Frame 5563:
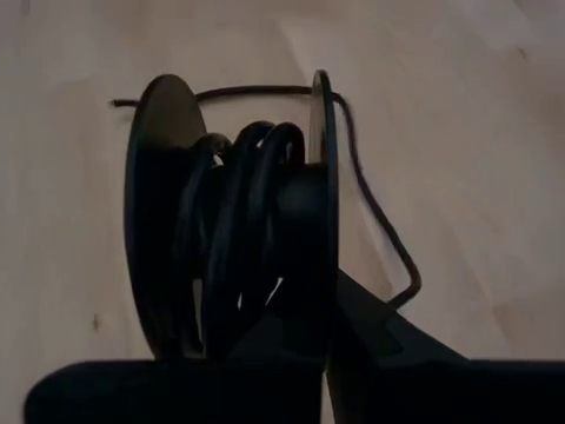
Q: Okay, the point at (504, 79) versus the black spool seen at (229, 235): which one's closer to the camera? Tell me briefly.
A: I'd say the black spool seen at (229, 235).
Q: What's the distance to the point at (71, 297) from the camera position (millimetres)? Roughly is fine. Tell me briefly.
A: Close to 188 millimeters.
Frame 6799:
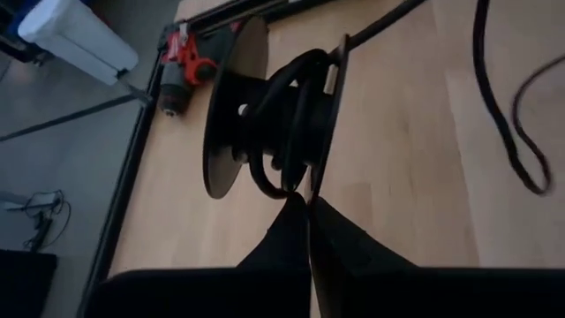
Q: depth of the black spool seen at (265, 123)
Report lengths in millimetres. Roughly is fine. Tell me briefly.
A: Estimated at 111 millimeters.
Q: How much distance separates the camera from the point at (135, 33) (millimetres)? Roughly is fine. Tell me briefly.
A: The point at (135, 33) sits about 2472 millimeters away.
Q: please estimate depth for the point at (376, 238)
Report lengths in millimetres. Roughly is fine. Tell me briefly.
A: Roughly 279 millimeters from the viewpoint.
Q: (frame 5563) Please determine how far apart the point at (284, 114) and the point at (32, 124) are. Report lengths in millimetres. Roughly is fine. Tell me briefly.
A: I get 153 millimeters.
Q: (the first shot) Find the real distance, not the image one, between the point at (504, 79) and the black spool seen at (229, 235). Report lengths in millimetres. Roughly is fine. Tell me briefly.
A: Just about 247 millimeters.
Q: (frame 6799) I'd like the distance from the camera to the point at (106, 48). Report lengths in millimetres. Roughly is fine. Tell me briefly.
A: Maybe 2079 millimeters.
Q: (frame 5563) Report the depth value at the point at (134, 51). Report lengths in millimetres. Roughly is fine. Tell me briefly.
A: Close to 256 millimeters.
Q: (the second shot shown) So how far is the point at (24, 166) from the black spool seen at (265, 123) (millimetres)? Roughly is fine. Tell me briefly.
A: About 3210 millimeters, straight-line.
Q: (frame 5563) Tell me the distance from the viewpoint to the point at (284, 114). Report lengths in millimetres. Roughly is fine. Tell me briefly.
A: Roughly 236 millimeters.
